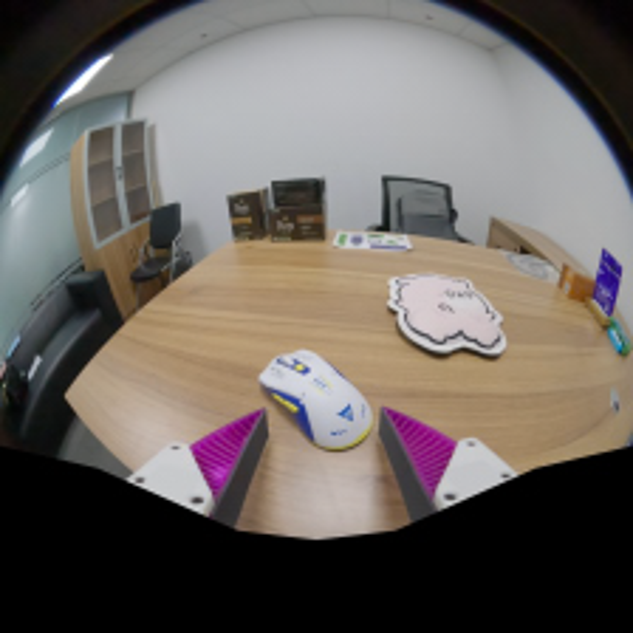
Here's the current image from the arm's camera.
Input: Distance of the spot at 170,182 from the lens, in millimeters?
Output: 1803
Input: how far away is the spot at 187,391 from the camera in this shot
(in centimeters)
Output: 24.5
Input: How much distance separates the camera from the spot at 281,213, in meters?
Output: 0.600
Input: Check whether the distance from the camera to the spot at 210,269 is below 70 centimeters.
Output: yes
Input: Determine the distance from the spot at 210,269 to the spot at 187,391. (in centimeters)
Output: 35.6
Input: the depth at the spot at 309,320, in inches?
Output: 13.7
